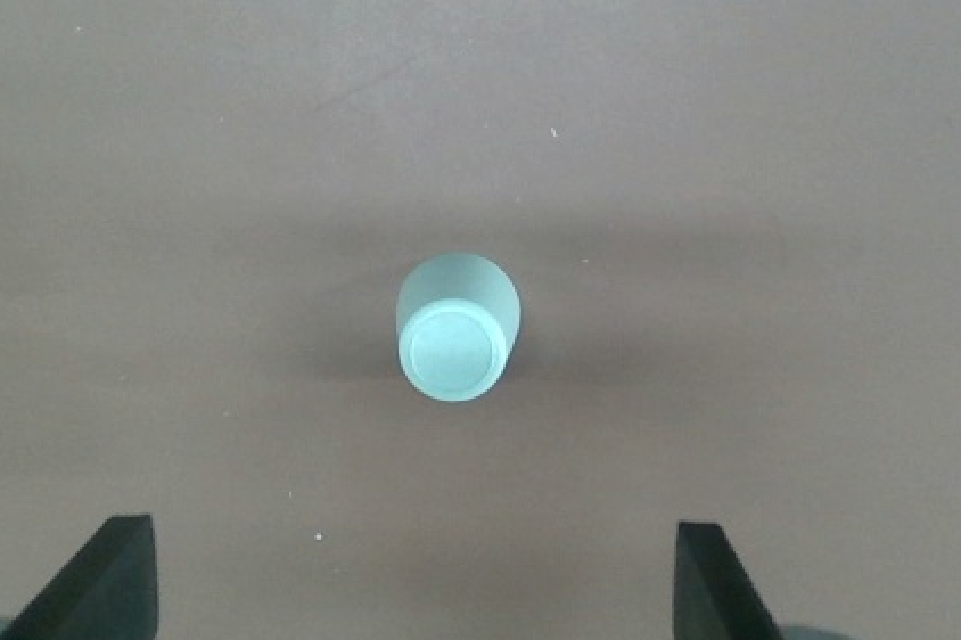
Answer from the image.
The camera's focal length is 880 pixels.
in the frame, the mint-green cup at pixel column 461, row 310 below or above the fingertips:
above
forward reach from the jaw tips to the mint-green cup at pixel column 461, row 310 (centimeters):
29
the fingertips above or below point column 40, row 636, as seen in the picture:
above
